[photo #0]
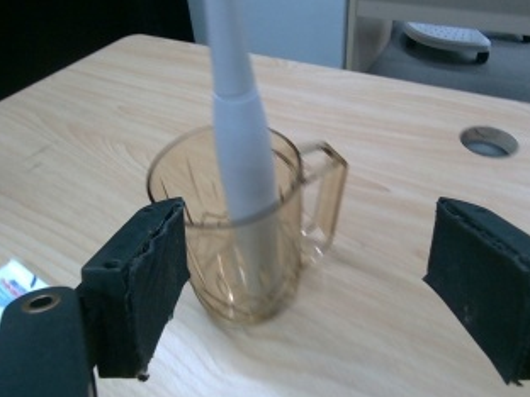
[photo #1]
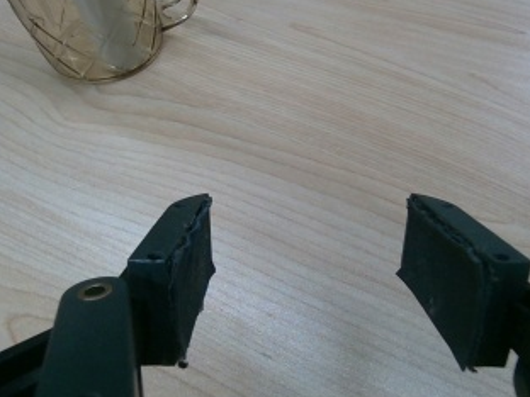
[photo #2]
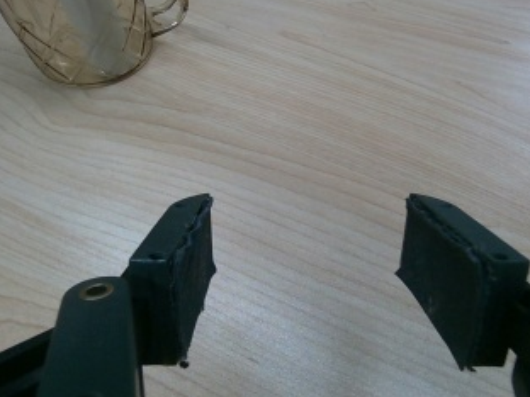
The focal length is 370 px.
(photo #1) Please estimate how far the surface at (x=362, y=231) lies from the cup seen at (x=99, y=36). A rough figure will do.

Around 17 centimeters.

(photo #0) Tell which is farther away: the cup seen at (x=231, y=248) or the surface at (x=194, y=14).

The surface at (x=194, y=14) is deeper.

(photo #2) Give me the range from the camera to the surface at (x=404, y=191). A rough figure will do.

17 centimeters.

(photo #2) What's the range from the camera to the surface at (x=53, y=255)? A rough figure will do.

The camera is 16 centimeters from the surface at (x=53, y=255).

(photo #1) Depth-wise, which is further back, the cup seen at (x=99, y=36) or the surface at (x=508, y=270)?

That would be the cup seen at (x=99, y=36).

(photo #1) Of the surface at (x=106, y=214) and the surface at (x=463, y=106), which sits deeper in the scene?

I'd go with the surface at (x=463, y=106).

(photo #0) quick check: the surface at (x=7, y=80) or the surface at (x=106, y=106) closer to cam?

Should be the surface at (x=106, y=106).

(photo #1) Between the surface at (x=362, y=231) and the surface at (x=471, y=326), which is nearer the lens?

The surface at (x=471, y=326) sits closer.

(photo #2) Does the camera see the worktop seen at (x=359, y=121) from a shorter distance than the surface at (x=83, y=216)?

no

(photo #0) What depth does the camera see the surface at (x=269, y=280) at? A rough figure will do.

It's 21 centimeters away.

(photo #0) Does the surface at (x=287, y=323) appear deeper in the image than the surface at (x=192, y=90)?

no

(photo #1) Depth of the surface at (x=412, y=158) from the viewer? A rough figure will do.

It's about 18 centimeters away.

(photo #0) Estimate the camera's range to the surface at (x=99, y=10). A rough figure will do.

About 143 centimeters.

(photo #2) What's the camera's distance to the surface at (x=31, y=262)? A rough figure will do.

About 16 centimeters from the camera.

